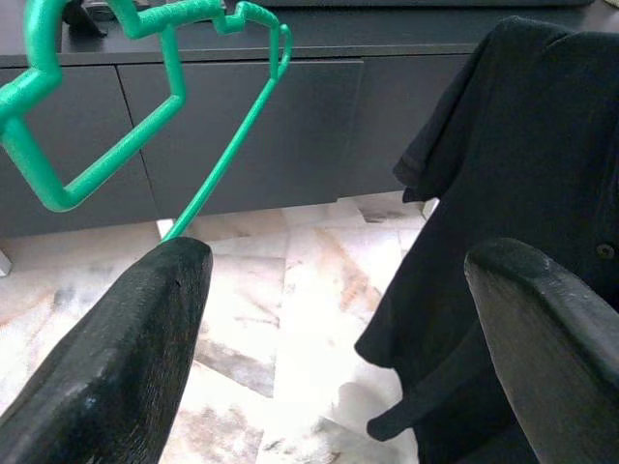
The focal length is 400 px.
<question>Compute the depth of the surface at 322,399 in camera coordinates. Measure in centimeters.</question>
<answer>77</answer>
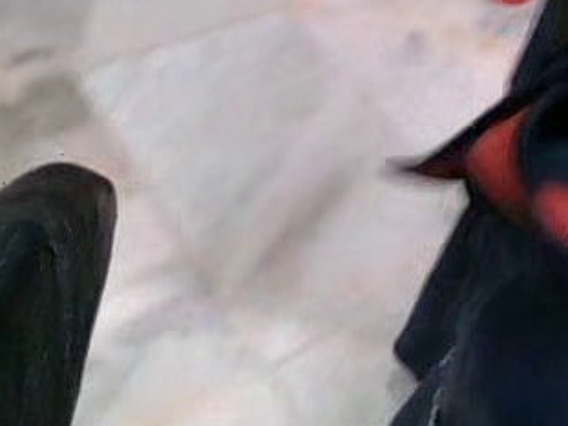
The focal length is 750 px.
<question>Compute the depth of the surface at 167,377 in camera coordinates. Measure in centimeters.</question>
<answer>88</answer>
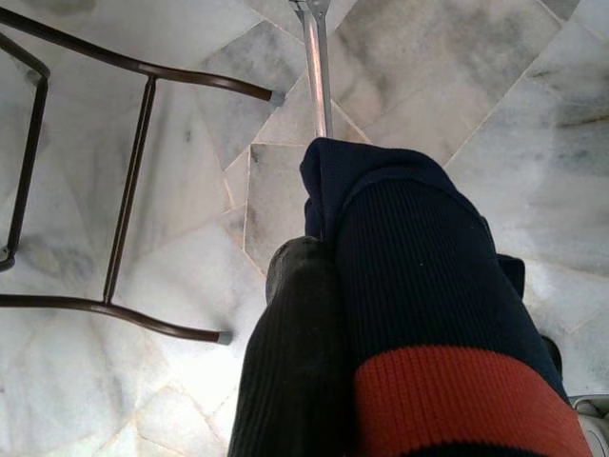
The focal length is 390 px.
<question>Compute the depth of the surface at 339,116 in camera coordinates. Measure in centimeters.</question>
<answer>66</answer>
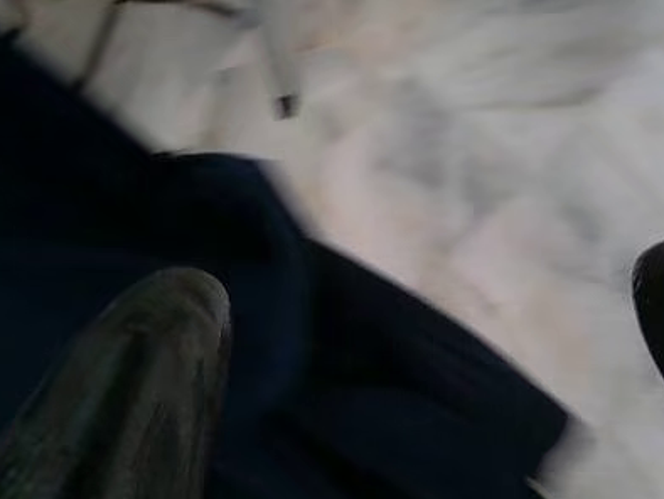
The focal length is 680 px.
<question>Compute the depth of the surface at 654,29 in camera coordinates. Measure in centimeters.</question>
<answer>80</answer>
